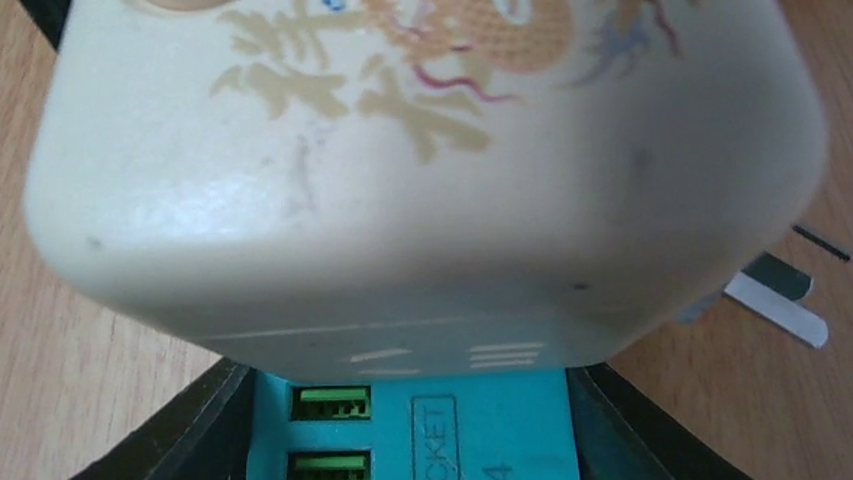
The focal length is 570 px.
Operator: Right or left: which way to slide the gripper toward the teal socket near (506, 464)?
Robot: right
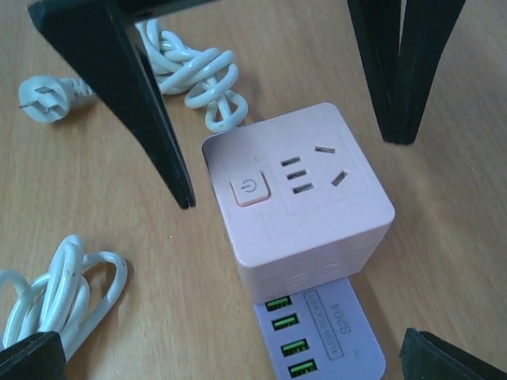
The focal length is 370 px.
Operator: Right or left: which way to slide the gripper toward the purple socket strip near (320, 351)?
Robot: right
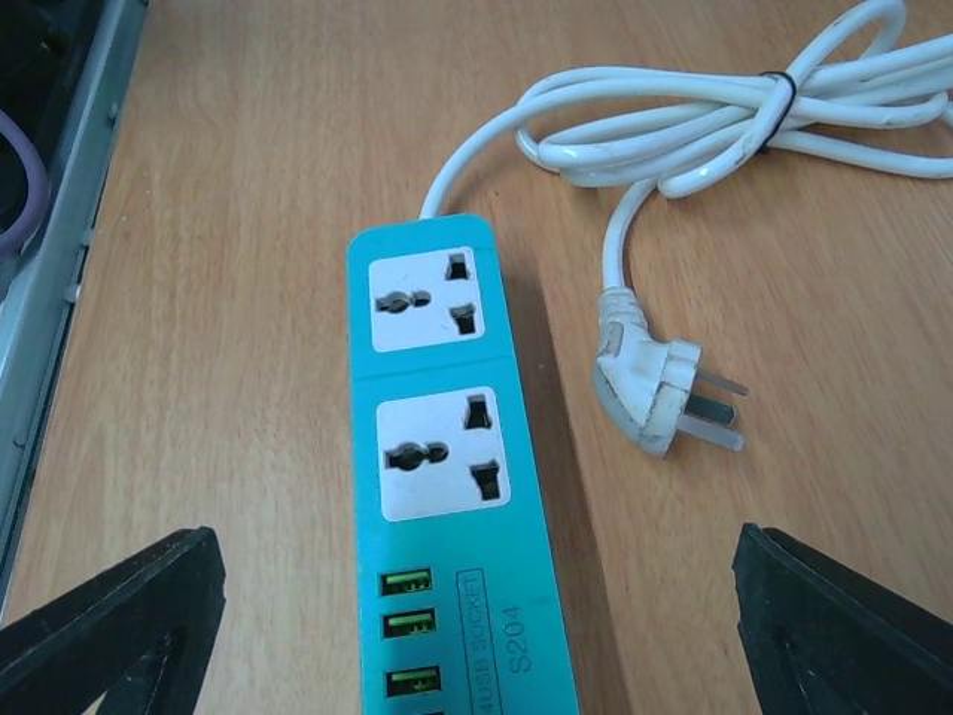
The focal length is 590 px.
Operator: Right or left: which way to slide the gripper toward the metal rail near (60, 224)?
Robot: left
